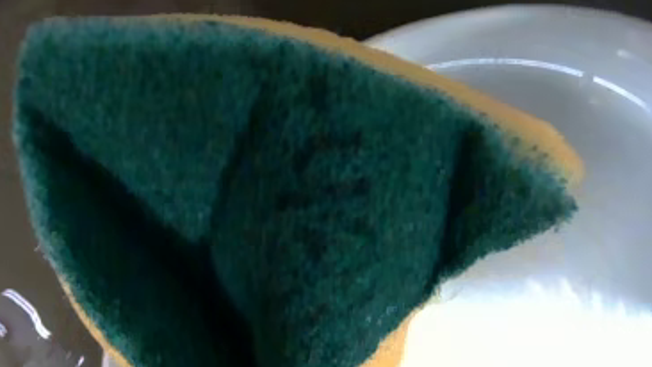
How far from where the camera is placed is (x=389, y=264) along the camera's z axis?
3.06 inches

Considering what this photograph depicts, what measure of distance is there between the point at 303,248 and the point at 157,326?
0.90 inches

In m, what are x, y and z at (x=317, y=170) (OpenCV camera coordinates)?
(-0.001, -0.002, 0.075)

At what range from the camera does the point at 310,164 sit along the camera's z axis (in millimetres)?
75

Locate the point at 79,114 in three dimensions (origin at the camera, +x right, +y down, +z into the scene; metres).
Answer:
(-0.032, -0.009, 0.073)

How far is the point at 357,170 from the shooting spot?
0.248 feet

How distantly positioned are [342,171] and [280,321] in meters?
0.022

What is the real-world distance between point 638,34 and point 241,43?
111mm

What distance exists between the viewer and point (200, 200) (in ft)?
0.252

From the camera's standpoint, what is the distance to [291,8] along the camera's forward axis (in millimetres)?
135

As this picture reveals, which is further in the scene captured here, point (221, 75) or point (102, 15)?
point (102, 15)

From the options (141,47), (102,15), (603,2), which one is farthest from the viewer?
(603,2)

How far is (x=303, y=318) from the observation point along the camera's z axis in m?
0.076

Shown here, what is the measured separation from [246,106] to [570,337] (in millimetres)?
135

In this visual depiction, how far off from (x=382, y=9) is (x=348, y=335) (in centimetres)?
8.7

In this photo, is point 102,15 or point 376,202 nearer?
point 376,202

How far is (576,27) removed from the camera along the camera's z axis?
141 mm

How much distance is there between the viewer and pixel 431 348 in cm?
16.2

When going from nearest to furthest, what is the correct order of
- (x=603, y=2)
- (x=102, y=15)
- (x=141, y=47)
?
(x=141, y=47) < (x=102, y=15) < (x=603, y=2)

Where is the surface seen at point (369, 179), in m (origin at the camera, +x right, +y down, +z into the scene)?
(0.005, 0.000, 0.076)

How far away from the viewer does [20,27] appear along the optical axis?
0.125m

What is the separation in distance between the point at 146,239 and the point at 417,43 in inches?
3.23

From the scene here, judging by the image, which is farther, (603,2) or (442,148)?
(603,2)
